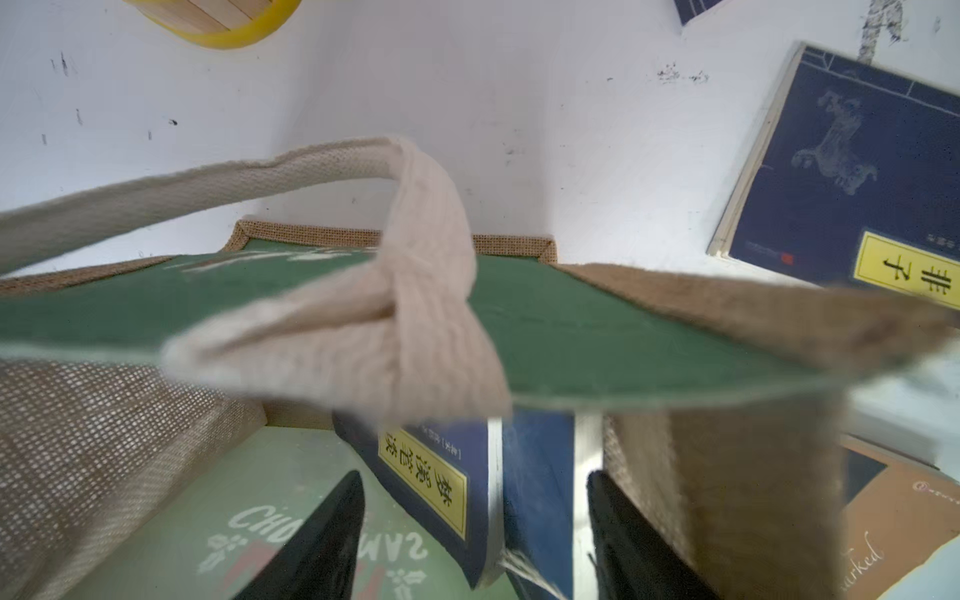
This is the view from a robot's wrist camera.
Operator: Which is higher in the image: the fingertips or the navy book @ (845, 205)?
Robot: the navy book @ (845, 205)
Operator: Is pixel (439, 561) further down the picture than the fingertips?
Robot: yes
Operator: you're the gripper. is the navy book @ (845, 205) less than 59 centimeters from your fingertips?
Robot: yes
